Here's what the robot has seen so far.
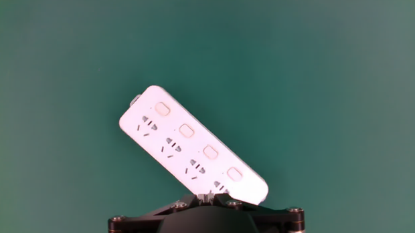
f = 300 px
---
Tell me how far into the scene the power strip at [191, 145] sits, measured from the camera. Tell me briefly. It's about 15.5 inches away.
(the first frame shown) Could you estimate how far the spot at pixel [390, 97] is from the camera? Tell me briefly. Looks like 16.0 inches.
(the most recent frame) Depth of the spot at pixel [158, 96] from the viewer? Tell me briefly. 15.5 inches or so.
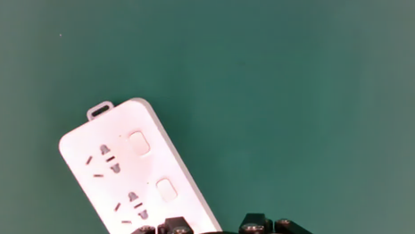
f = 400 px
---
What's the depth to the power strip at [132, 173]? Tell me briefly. Roughly 12.3 inches.
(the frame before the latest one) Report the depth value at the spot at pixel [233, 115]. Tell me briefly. Looks like 16.4 inches.
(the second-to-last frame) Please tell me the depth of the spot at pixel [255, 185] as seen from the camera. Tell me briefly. Estimated at 15.4 inches.
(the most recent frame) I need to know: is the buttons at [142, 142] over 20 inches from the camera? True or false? false
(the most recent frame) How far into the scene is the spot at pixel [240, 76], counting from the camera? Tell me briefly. The camera is 13.0 inches from the spot at pixel [240, 76].
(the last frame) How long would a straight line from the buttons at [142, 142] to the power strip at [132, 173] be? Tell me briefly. About 1.0 inches apart.
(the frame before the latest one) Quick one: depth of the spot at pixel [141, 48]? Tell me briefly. Looks like 16.5 inches.
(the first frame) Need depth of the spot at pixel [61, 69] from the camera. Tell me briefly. It's roughly 16.7 inches from the lens.
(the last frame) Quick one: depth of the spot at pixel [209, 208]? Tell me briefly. About 13.4 inches.
